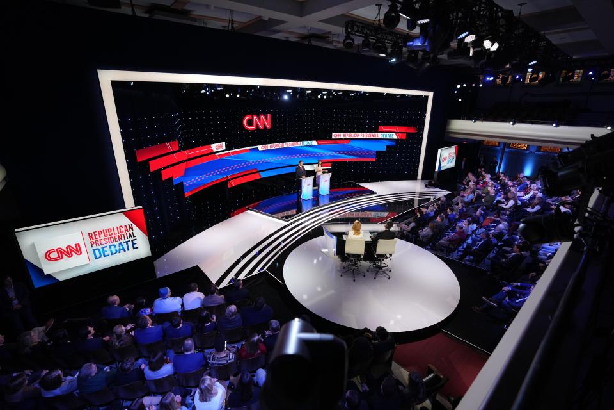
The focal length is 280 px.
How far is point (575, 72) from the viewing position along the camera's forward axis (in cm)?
1217

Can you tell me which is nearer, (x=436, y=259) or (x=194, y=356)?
(x=194, y=356)

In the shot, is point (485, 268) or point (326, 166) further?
point (326, 166)

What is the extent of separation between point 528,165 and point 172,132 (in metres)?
17.9

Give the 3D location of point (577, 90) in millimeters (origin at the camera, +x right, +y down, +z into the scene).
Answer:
(11823, -5023, 12359)

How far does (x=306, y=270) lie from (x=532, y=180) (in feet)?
47.5

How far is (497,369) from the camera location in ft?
4.92

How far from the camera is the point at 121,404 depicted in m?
2.95

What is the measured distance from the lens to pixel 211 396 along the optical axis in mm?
2812

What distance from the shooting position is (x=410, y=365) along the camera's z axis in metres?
3.97

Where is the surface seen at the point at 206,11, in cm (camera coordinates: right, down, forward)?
(-239, -461, 673)

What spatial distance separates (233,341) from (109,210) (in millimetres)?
3660

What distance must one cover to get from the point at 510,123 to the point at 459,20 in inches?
350

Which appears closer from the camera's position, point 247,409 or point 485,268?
point 247,409

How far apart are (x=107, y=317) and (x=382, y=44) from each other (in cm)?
844

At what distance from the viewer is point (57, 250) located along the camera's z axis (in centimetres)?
449

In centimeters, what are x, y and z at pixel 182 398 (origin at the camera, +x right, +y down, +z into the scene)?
(-136, 211, 309)

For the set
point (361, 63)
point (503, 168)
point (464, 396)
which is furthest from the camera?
point (503, 168)

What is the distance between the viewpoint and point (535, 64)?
8.73 m

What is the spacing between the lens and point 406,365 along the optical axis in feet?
13.0

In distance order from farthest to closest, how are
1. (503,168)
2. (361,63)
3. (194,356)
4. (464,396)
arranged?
(503,168), (361,63), (194,356), (464,396)

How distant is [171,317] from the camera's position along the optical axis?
3648mm

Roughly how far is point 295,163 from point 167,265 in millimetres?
6503
